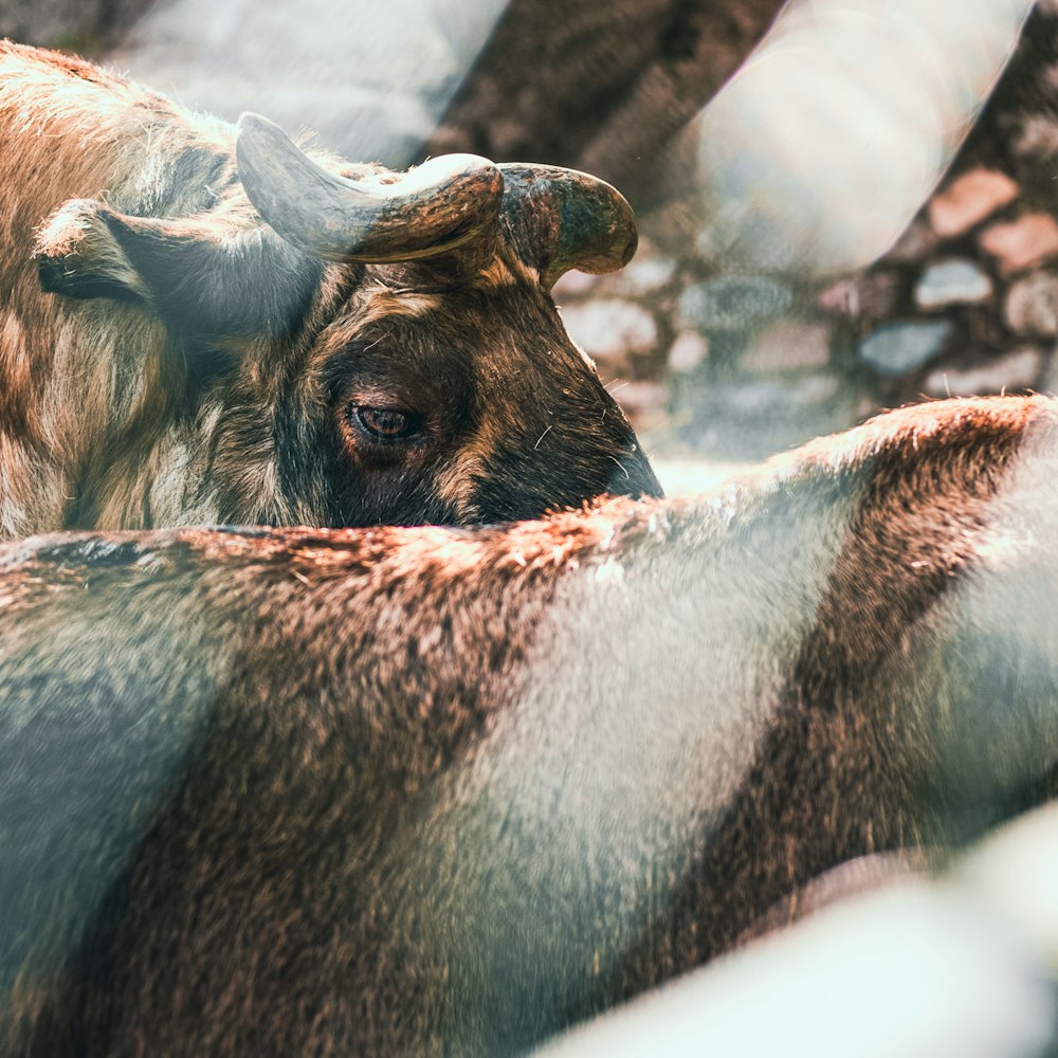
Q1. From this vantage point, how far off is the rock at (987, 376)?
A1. Roughly 199.5 centimetres from the viewpoint.

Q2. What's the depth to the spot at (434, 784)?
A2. 65.6 centimetres from the camera.

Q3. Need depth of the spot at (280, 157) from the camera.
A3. I'd estimate 117.3 centimetres.

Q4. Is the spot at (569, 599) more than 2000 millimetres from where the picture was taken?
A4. No

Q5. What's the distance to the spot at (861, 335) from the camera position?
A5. Looks like 203.9 centimetres.

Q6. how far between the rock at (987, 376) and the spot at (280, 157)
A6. Roughly 104.8 centimetres in a straight line.

